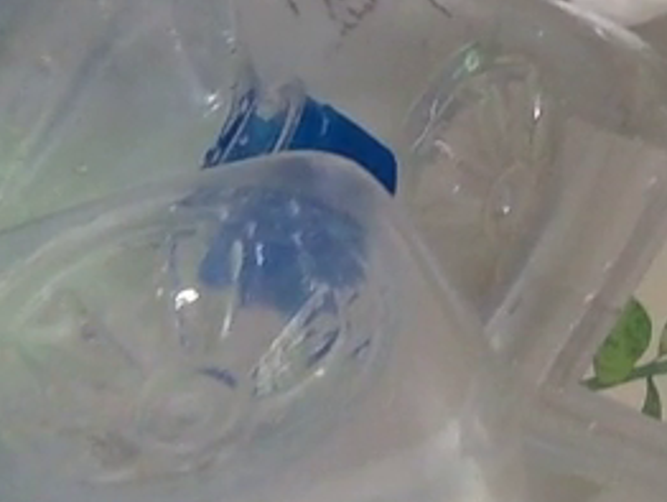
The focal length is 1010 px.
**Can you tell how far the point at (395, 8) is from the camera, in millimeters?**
~174 mm

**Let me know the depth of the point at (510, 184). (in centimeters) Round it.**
~17 cm

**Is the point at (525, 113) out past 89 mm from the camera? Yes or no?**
Yes

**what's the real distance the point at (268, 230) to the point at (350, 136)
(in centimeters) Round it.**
~2 cm

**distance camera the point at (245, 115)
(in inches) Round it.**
~6 in

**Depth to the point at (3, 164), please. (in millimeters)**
~124 mm

